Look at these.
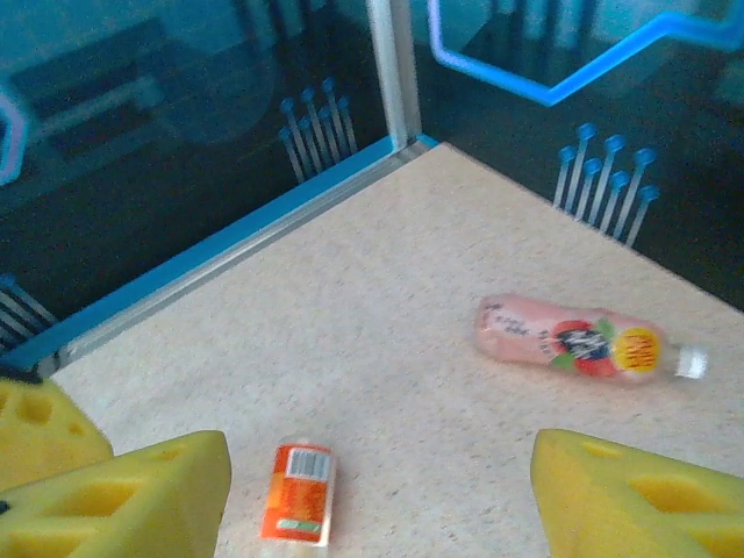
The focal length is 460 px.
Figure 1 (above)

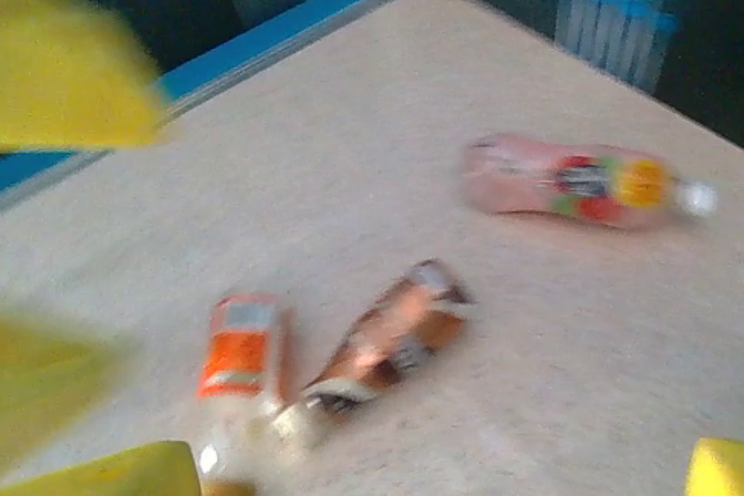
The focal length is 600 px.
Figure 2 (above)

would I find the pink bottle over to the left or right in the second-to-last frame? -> right
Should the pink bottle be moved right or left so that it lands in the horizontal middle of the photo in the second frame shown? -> left
